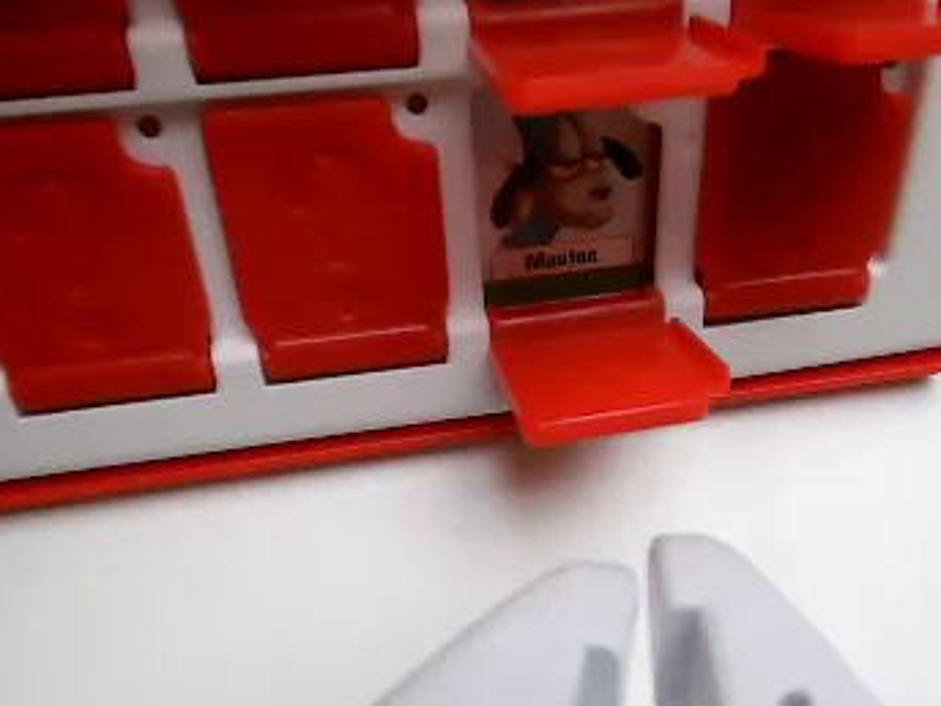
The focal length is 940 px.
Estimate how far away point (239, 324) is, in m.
0.127
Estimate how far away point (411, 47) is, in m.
0.109
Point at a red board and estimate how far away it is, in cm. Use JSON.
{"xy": [69, 244], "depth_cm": 11.5}
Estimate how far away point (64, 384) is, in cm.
12.4
